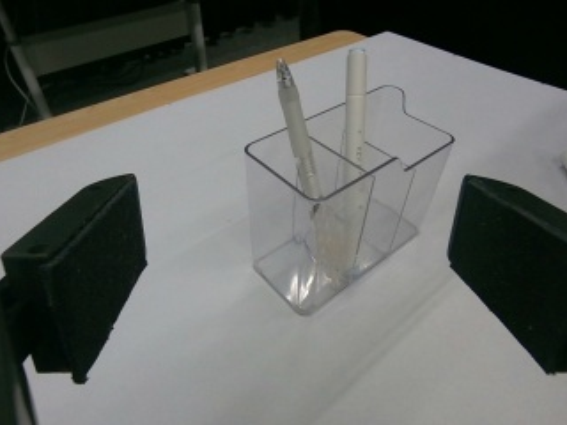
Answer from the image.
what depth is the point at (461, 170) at 37.0cm
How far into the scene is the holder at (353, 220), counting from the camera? 21.7cm
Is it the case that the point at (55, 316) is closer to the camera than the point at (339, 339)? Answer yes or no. Yes
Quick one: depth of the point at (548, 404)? 21.6cm
